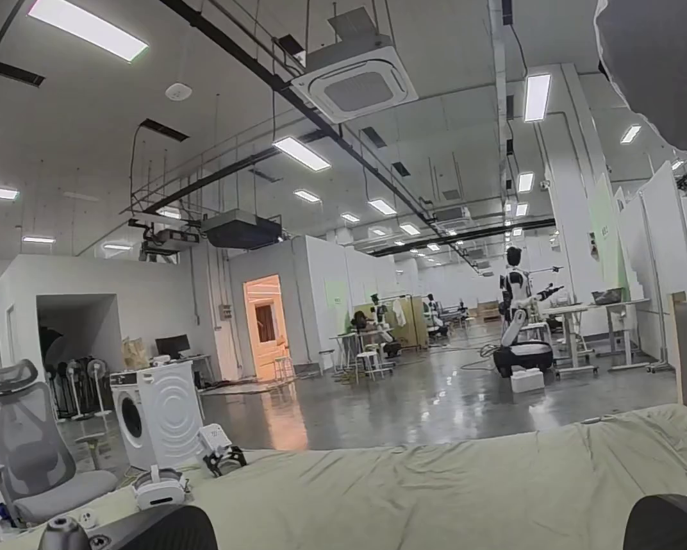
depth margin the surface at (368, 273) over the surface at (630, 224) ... 5.20 metres
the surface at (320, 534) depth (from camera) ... 0.68 metres
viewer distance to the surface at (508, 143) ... 6.76 metres
